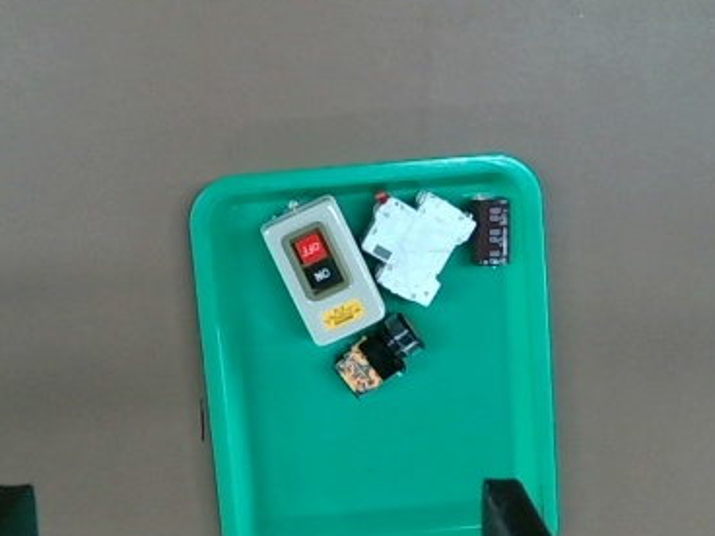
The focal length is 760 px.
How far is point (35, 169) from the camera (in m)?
0.58
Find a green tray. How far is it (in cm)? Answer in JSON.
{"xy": [346, 490], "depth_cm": 61.0}
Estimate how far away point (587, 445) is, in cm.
61.1
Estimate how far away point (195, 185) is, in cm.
58.2
